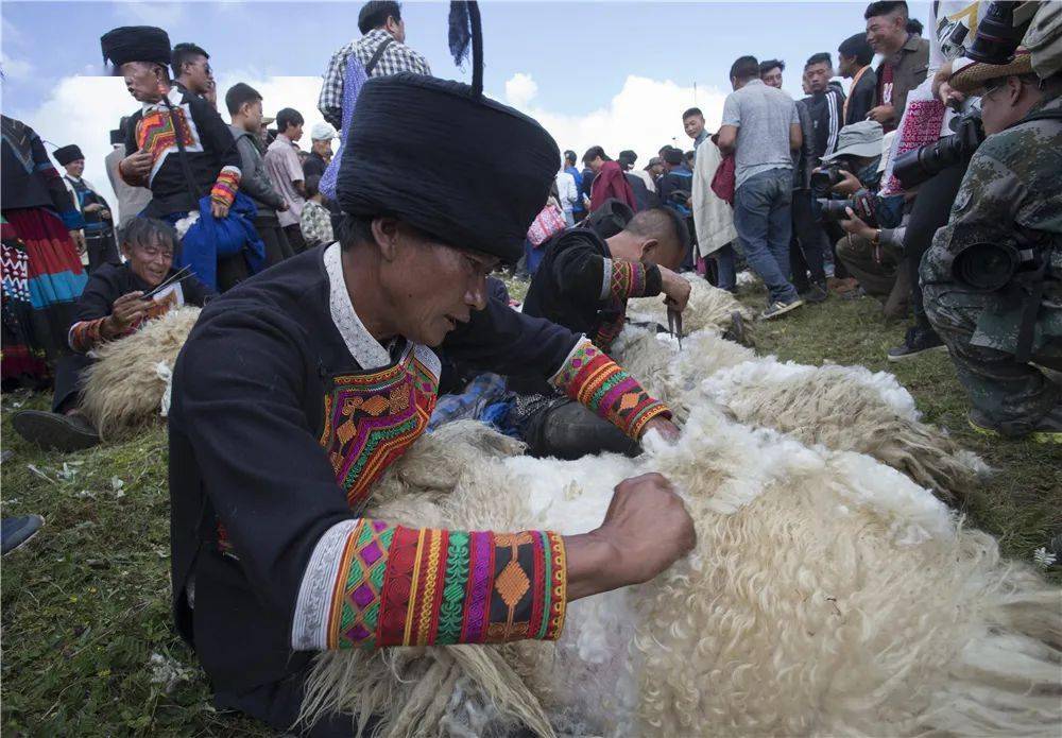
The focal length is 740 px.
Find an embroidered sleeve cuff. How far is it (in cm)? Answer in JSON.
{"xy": [429, 586], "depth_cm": 69.0}
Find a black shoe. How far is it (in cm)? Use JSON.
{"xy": [55, 430], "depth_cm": 189.5}
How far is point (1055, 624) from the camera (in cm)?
71.4
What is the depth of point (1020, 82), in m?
1.292
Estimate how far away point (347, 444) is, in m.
0.915
